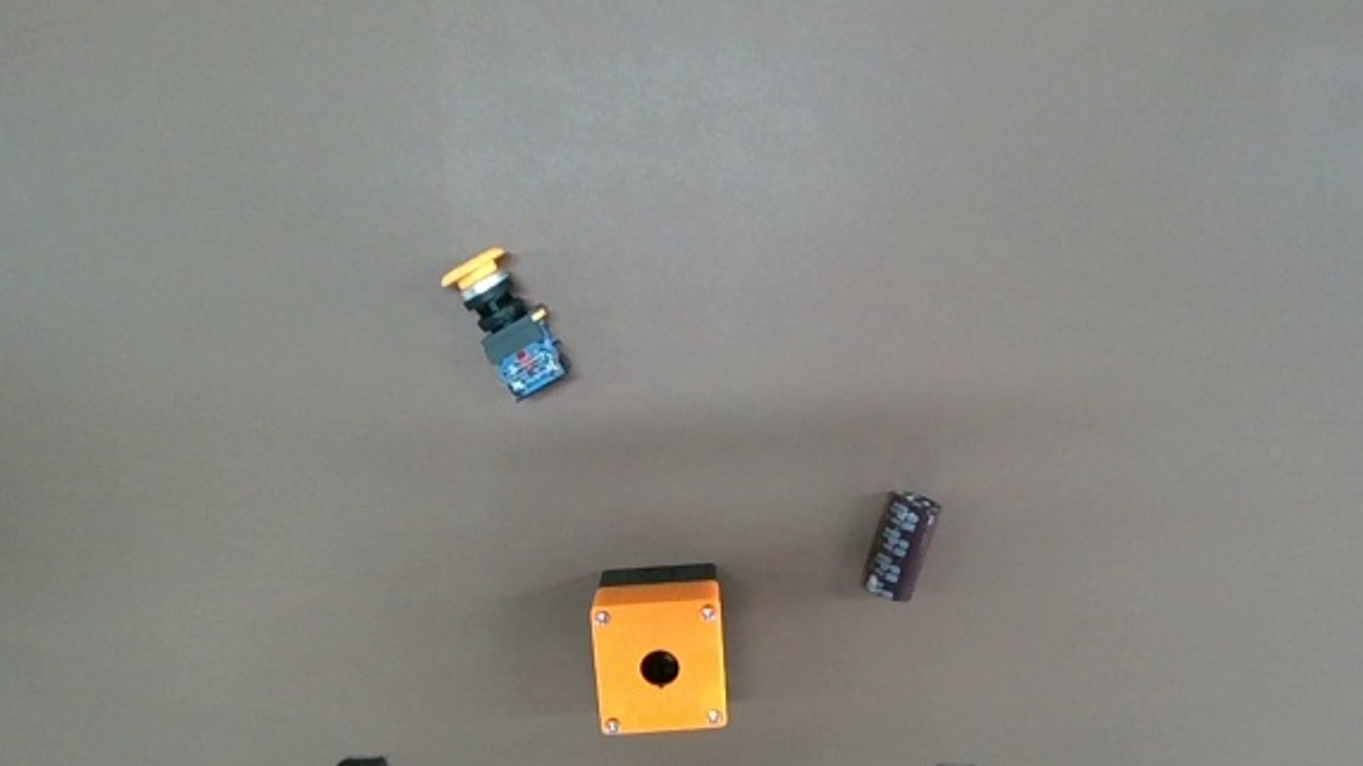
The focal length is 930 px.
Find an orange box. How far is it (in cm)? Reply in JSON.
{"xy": [660, 633], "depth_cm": 51.5}
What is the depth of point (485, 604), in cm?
56.9
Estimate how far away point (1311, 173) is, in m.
0.535
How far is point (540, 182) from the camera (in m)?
0.518
